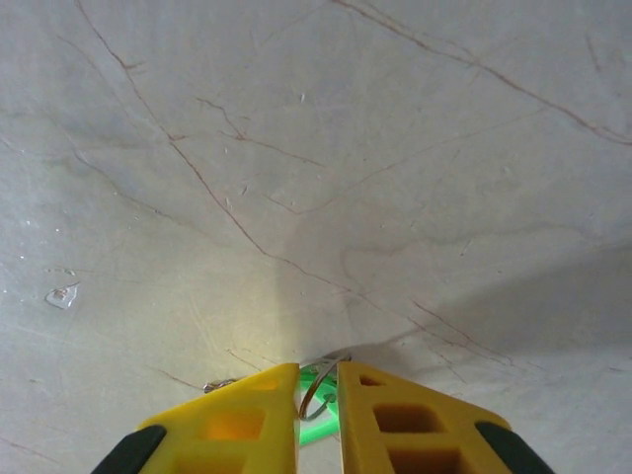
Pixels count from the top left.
The range from the camera to pixel (291,407) is 0.074 metres.
The range from the camera to pixel (39,454) is 0.129 metres.
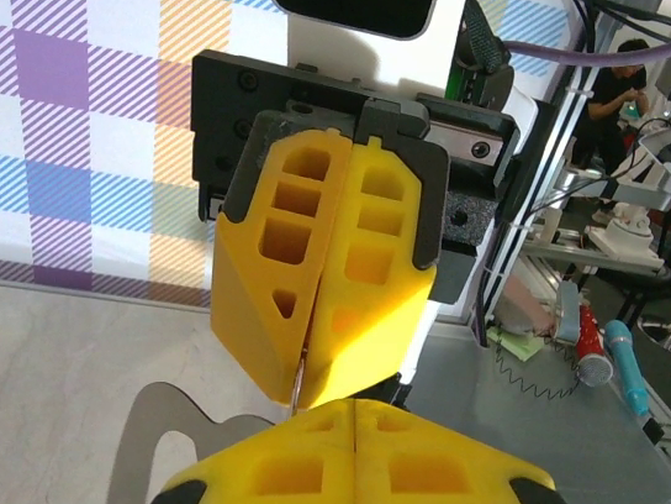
The range from the camera to pixel (227,382) is 0.635 metres.
The range from the camera to pixel (595,424) is 0.705 metres.
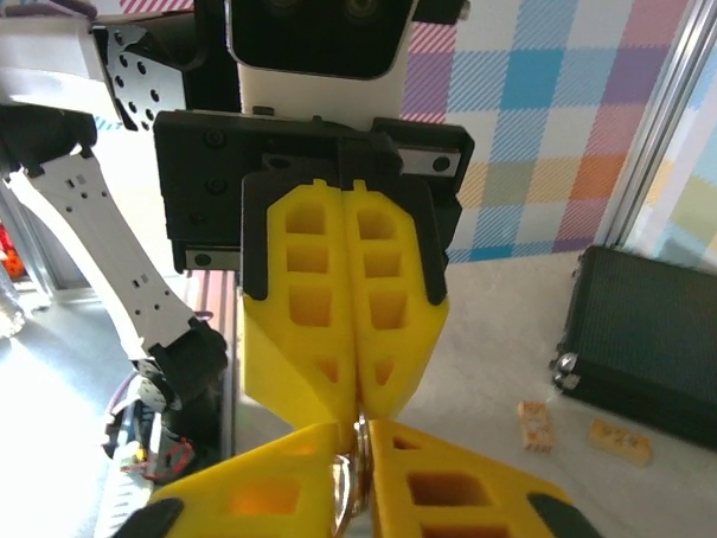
The range from the camera to pixel (584,102) is 0.754 metres.
The range from the camera to pixel (486,399) is 0.594 metres.
